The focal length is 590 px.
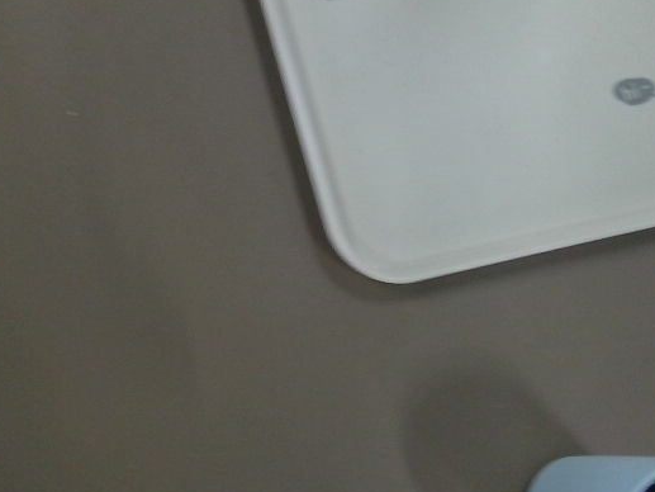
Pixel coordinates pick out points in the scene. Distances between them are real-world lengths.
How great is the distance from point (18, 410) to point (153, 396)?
0.059m

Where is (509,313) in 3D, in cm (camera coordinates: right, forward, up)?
(9.4, 30.7, -3.5)

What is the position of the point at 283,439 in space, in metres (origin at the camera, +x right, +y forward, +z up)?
(-0.021, 0.274, -0.091)

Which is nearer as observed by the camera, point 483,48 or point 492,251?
point 492,251

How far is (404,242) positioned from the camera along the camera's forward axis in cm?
30.4

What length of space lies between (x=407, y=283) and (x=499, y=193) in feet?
0.237

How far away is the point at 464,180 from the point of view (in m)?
0.317

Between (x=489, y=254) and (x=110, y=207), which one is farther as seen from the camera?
(x=489, y=254)

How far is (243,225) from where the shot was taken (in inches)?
11.46

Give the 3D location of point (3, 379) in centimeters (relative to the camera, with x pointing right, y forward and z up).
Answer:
(-14.5, 25.6, -6.0)

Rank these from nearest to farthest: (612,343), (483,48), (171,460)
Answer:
(171,460) → (612,343) → (483,48)

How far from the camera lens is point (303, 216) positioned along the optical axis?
0.976 ft

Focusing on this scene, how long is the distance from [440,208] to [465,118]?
54mm

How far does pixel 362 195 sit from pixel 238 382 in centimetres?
11.2

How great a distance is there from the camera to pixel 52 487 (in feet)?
0.824

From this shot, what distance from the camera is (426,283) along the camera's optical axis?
0.993ft

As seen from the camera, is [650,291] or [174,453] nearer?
[174,453]

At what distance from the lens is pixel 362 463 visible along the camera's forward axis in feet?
0.912

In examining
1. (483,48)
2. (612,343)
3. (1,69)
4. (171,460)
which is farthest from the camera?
(483,48)

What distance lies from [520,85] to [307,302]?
0.172m

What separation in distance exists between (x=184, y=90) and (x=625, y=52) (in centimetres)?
25.4

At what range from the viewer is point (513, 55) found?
0.339 meters

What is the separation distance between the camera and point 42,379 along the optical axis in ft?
0.851
